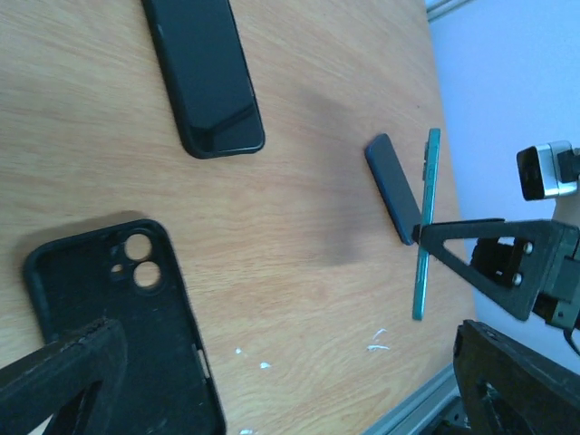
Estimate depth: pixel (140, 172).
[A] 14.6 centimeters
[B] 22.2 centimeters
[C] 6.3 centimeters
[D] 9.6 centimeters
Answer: [B] 22.2 centimeters
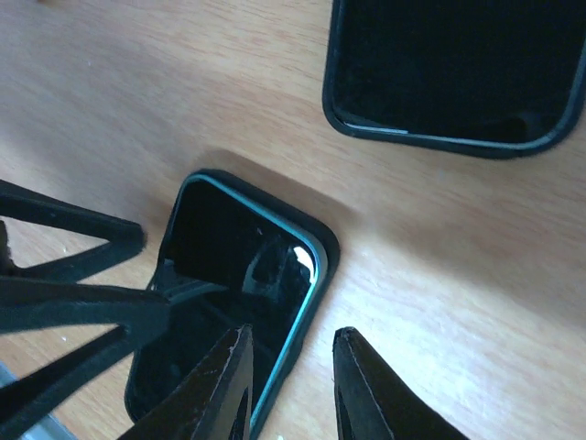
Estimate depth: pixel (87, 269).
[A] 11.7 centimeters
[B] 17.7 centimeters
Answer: [B] 17.7 centimeters
